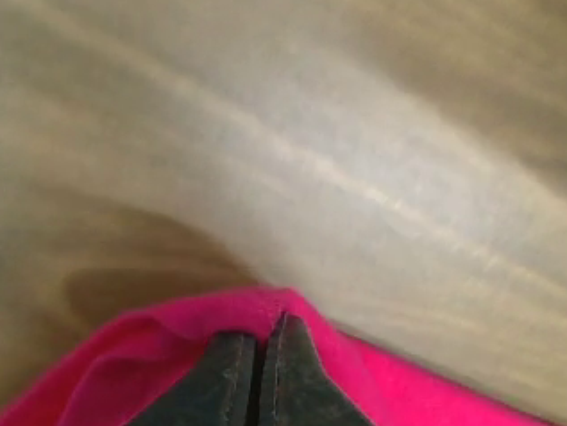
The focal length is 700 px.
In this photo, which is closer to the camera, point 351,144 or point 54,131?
point 54,131

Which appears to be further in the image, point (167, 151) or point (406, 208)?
point (406, 208)

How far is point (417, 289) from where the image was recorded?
0.644 feet

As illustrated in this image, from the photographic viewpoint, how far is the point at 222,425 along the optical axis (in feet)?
0.279

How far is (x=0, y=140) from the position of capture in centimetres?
15.4

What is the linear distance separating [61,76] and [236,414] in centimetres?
9.5

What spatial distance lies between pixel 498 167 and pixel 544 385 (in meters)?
0.077

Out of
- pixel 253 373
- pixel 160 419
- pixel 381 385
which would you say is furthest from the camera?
pixel 381 385

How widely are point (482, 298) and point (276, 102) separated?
0.282ft

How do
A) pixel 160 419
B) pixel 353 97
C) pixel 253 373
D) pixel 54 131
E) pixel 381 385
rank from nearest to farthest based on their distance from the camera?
pixel 160 419 < pixel 253 373 < pixel 54 131 < pixel 353 97 < pixel 381 385

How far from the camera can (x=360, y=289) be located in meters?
0.191

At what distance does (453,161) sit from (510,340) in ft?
0.203

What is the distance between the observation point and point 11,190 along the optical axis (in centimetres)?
15.7

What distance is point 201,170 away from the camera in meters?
0.169

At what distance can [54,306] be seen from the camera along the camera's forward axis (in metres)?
0.166

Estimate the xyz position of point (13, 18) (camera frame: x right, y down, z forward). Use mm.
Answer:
(-57, -41, 149)

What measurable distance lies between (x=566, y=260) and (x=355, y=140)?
8.2cm

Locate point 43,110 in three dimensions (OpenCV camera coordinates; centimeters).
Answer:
(-5.2, -2.2, 15.5)

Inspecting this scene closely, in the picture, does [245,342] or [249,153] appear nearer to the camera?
[245,342]

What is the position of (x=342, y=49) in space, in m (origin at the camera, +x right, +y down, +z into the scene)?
(0.014, -0.040, 0.173)

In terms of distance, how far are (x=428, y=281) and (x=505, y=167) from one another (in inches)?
1.52

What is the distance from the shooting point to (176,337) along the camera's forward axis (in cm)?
16.7

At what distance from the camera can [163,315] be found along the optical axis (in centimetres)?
16.7
